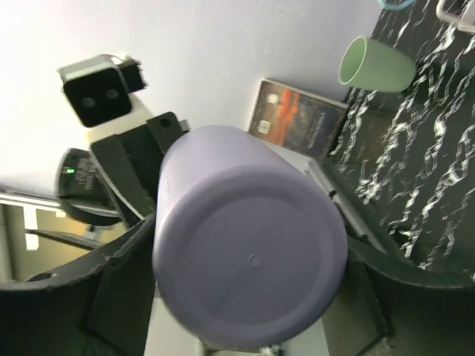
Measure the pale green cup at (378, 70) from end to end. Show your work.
Physical span ≈ 12.0 cm
Edge pixels: (344, 56), (410, 83)
Apparent span = √((410 − 344)² + (83 − 56)²) = 71 px
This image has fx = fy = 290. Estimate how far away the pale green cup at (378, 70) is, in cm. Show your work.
Depth = focal length × physical span ÷ apparent span = 290 × 12.0 ÷ 71 = 49.0 cm
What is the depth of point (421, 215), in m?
0.410
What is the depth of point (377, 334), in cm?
6.4
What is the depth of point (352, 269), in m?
0.077
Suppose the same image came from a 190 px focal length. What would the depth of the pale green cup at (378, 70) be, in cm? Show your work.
Depth = focal length × physical span ÷ apparent span = 190 × 12.0 ÷ 71 = 32.1 cm
